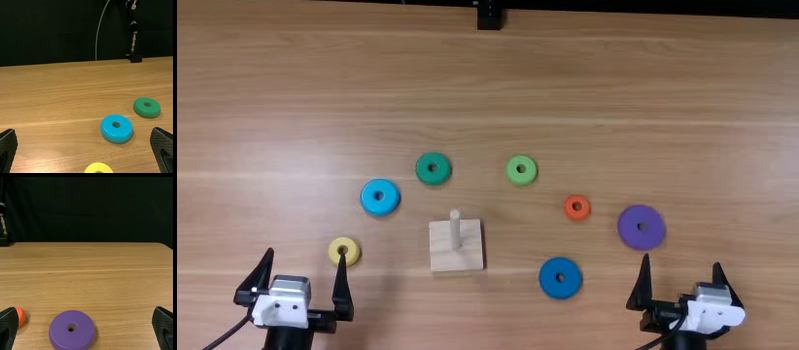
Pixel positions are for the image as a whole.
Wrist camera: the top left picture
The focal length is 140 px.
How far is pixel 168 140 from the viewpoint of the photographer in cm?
6.9

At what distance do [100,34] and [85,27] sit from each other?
7.6 cm

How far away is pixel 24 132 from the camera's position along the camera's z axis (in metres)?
0.282

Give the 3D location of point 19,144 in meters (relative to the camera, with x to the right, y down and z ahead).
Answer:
(-0.126, 0.109, 0.258)

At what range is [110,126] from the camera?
0.268 meters

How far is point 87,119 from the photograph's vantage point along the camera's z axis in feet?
1.030

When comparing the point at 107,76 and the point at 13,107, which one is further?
the point at 107,76

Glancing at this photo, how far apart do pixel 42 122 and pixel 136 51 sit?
495 millimetres

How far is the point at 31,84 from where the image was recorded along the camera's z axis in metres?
0.450

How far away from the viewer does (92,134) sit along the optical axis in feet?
0.913

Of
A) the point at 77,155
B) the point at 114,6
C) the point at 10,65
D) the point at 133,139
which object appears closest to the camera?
the point at 77,155

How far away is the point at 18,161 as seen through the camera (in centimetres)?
23.0

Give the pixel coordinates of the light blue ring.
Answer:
[116,136]

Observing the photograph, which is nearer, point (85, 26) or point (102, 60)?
point (85, 26)

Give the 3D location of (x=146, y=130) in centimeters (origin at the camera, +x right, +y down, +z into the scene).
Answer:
(11.9, 8.8, 28.6)

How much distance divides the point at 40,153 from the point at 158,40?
2.409ft

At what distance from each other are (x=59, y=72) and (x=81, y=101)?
0.651ft

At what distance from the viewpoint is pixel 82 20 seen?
0.615 meters
